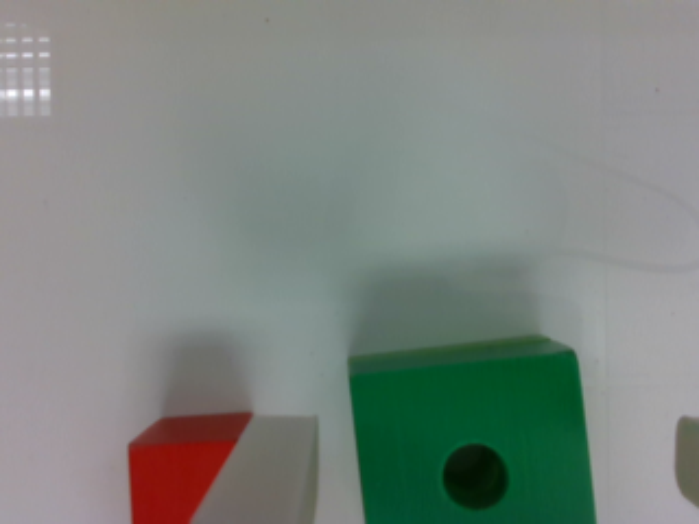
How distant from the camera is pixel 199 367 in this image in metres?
0.201

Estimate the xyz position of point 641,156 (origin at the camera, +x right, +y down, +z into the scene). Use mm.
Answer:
(87, -31, 202)

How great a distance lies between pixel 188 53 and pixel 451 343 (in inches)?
4.59

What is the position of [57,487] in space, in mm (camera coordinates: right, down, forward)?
(-87, 68, 201)

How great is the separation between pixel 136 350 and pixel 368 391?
73 mm

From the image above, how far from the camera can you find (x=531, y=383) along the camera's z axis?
174 millimetres

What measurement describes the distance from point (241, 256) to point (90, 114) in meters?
0.061

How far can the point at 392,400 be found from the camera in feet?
0.573

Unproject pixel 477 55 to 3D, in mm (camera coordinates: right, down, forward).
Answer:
(38, -61, 201)

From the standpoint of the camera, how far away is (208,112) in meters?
0.200

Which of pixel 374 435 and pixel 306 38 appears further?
pixel 306 38

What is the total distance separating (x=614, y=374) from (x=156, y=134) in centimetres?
15.5

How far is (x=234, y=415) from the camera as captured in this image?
19.8cm

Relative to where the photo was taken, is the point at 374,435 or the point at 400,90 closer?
the point at 374,435

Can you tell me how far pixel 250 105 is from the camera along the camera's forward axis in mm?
200

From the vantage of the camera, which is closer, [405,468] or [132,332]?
[405,468]

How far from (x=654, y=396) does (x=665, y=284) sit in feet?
0.110

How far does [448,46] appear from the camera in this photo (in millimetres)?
201

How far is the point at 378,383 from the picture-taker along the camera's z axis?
175 millimetres

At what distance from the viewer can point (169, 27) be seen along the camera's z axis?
0.200m

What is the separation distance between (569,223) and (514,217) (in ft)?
0.054
